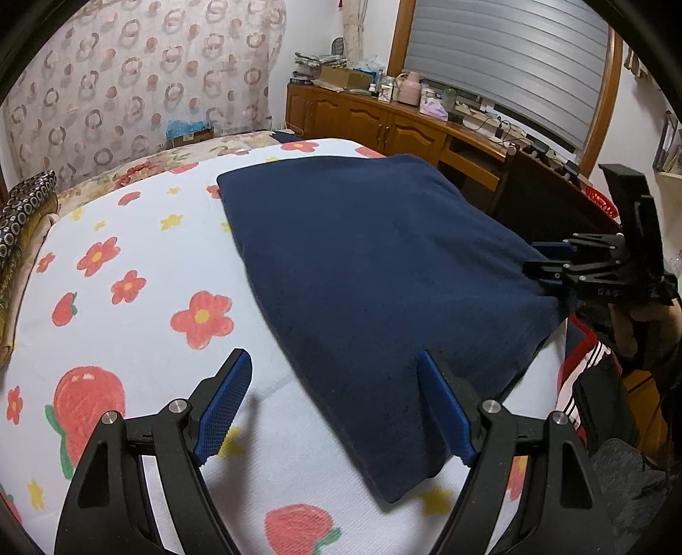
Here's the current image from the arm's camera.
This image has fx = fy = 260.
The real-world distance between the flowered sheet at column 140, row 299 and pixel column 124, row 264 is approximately 0.052 m.
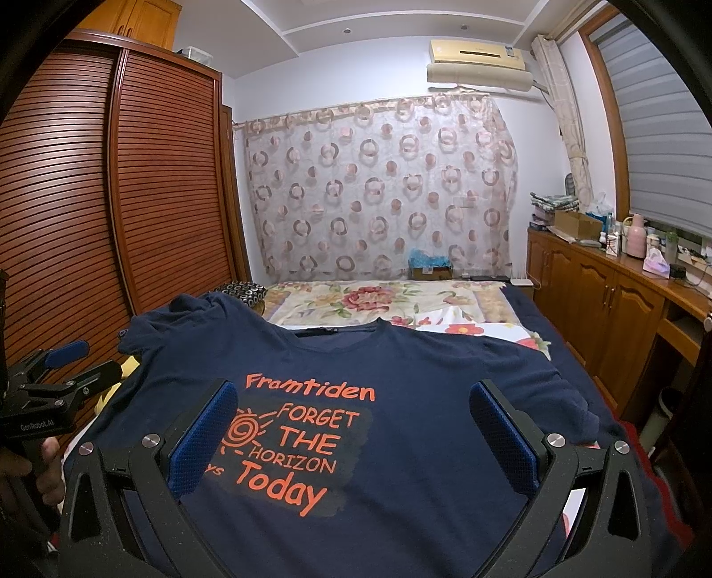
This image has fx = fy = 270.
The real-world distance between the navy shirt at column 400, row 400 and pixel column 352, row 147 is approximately 2.043 m.
